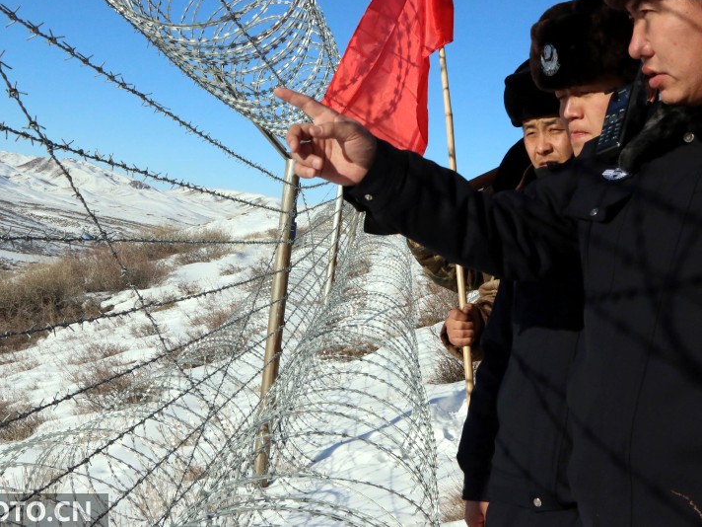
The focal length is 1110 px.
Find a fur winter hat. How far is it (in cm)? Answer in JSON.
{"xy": [581, 44], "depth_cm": 242.6}
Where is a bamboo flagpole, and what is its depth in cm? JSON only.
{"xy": [451, 166], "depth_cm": 345.8}
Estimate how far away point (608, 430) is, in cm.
190.5
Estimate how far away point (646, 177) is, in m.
1.976
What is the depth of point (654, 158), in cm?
199.2
